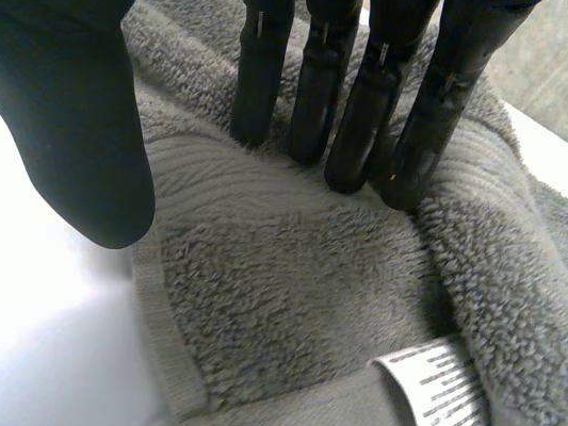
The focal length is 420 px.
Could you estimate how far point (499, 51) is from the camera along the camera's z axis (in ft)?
2.206

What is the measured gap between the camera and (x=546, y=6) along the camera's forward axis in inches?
24.58

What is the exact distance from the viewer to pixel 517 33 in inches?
25.70

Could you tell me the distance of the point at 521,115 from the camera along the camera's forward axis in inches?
25.62

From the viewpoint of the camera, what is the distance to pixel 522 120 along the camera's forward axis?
632 millimetres
